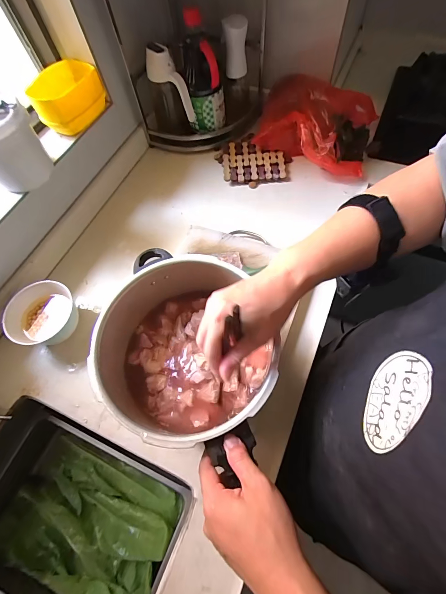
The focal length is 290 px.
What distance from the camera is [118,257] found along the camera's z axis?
0.674 metres

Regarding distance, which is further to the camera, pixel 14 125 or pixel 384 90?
pixel 384 90

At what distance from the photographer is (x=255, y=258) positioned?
588mm

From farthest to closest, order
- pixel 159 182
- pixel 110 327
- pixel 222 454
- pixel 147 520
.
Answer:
pixel 159 182, pixel 147 520, pixel 110 327, pixel 222 454

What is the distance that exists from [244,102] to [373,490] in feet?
2.837

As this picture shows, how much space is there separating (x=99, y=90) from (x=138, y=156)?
0.582 ft

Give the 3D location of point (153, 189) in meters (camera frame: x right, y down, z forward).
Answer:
(-0.187, -0.292, 0.778)

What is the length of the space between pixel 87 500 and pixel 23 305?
0.392m

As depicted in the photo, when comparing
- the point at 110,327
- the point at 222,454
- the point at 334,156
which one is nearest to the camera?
the point at 222,454

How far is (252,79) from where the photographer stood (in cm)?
74.1

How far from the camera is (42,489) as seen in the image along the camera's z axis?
0.566 m

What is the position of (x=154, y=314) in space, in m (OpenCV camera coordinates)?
(-0.116, 0.030, 0.487)

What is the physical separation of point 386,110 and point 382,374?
81.2 centimetres

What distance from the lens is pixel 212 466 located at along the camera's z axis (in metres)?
0.308

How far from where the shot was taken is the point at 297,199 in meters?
0.702

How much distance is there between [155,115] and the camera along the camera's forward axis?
0.731 metres

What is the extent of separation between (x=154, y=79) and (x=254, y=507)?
32.30 inches

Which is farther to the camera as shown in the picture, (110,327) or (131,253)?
(131,253)

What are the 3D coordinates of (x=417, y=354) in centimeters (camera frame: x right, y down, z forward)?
(13.5, 4.0, 19.9)

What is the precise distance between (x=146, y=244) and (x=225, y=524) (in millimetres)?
552

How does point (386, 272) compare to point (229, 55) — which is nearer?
point (386, 272)

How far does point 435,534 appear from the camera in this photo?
0.136 m

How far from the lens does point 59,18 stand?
21.10 inches
